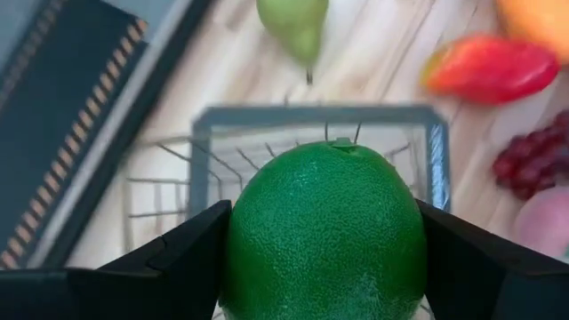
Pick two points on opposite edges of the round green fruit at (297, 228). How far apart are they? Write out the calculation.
Actual span ≈ 5.8 cm
Opposite edges: (228, 228), (423, 228)
Span in the image = 423 - 228 = 195 px
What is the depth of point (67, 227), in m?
0.342
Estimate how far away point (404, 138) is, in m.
0.318
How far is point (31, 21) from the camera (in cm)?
39.5
